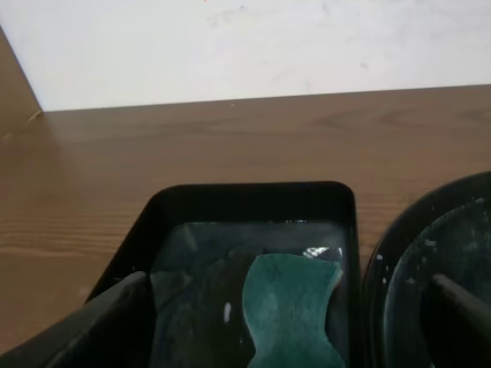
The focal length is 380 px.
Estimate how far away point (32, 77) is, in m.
0.648
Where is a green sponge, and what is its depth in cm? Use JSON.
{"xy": [292, 282], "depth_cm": 26.1}
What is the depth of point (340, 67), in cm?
57.5
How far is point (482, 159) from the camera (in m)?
0.413
